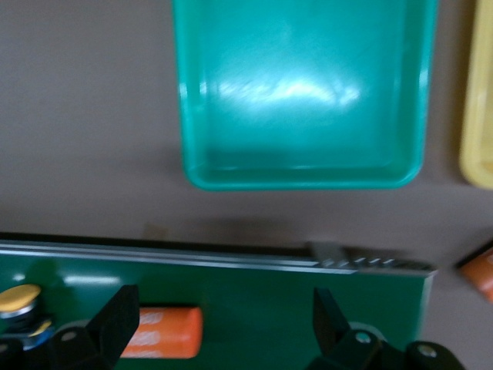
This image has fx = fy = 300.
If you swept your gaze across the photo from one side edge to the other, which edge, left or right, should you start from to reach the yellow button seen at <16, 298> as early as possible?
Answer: left
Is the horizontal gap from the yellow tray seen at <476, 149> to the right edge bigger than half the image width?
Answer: no
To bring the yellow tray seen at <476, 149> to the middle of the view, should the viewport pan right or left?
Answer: right
